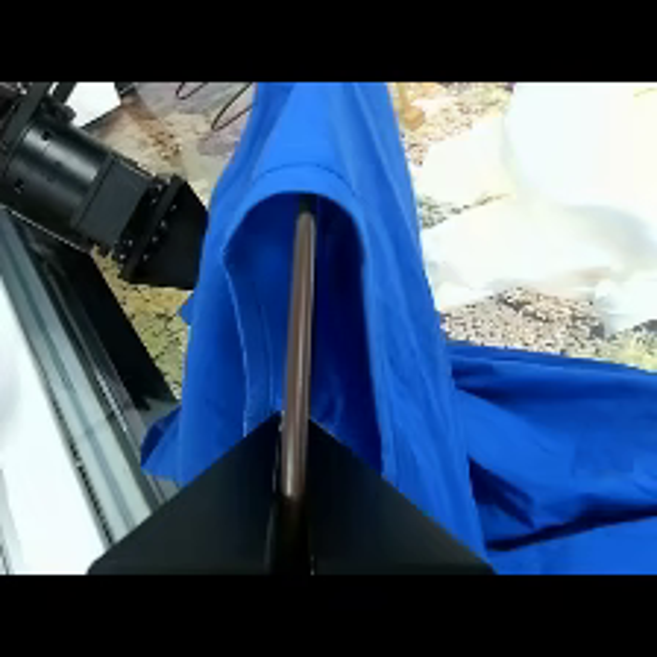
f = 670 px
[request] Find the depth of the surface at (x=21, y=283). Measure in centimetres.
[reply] 79.2 cm
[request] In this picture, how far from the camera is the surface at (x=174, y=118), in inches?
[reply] 36.2 in
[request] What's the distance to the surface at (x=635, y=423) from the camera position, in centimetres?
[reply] 41.5 cm
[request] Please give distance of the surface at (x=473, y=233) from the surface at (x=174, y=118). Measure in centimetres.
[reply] 50.5 cm
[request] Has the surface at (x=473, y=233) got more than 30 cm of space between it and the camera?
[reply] yes
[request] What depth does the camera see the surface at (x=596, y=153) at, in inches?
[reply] 22.3 in
